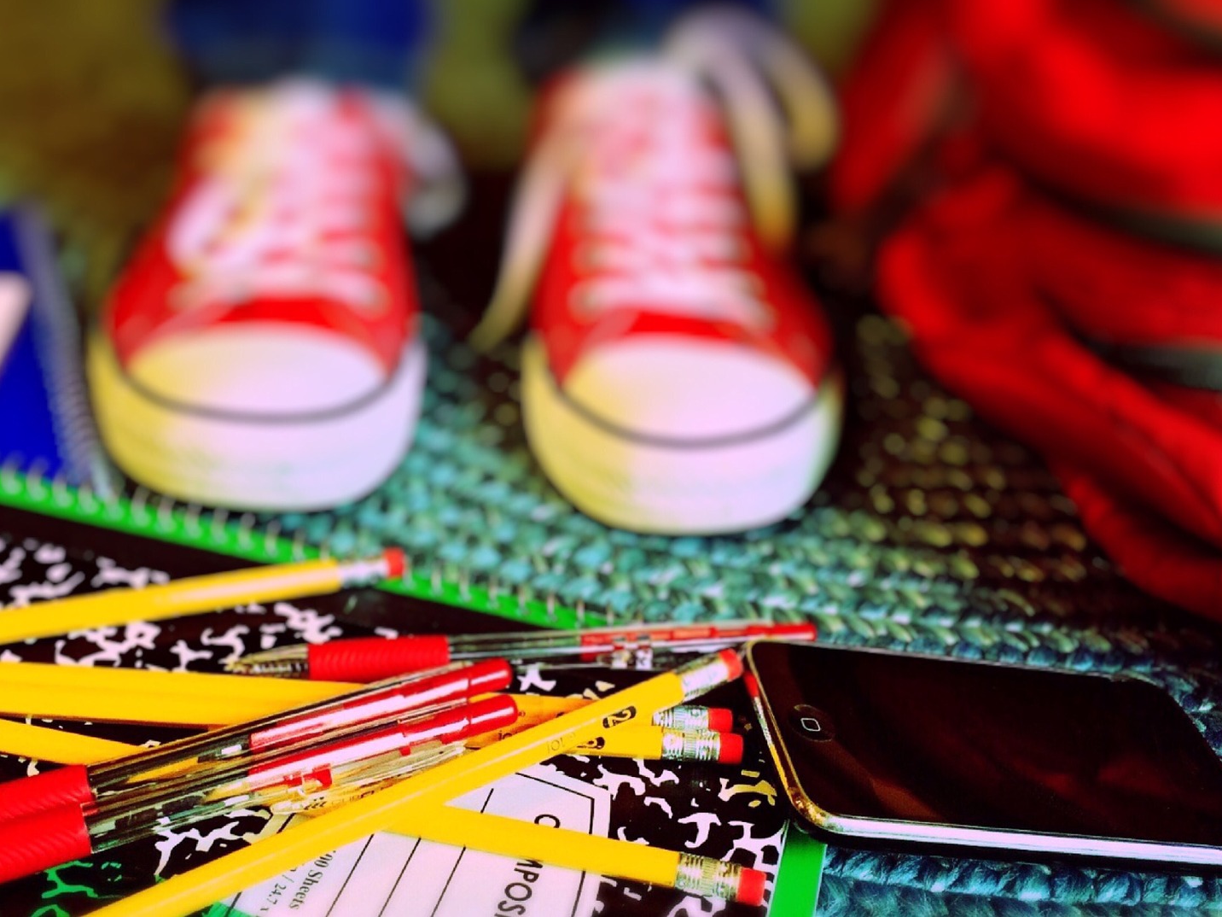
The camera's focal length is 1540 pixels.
* **the red pen cap near 391,701 end-to-end length:** 0.058 meters
* **dist the white shoelace near 681,184 to the red canvas shoe near 663,312:** 0.083 meters
* **spatial distance the red pen near 143,814 to the yellow pencil near 409,827:** 0.053 meters
